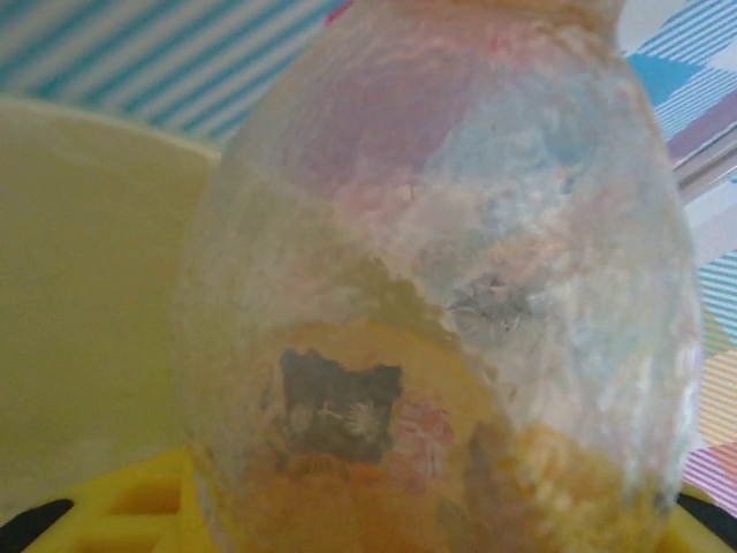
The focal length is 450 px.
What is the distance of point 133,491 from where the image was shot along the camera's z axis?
0.212 ft

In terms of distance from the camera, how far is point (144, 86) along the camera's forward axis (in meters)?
0.12

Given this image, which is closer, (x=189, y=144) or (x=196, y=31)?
(x=196, y=31)

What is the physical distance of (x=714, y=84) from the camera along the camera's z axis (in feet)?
0.97

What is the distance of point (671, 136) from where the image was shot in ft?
1.16

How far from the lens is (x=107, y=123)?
12.5 cm

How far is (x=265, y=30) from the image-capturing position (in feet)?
0.40

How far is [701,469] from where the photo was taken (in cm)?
51.0

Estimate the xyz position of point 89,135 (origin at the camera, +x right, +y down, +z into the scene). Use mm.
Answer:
(-76, -40, 125)

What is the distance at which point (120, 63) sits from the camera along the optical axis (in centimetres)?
11.2

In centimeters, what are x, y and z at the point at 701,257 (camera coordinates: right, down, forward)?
(36.0, -2.2, 47.4)

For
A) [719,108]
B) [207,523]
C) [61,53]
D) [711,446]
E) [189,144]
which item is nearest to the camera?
[207,523]

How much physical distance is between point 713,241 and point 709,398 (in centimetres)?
17.3

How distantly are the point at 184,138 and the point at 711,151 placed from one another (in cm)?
48.2

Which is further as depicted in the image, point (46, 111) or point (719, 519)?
point (46, 111)

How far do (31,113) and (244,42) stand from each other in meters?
0.06

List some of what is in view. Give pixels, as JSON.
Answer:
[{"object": "bin", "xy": [81, 288]}, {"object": "clear bottle", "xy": [461, 265]}]
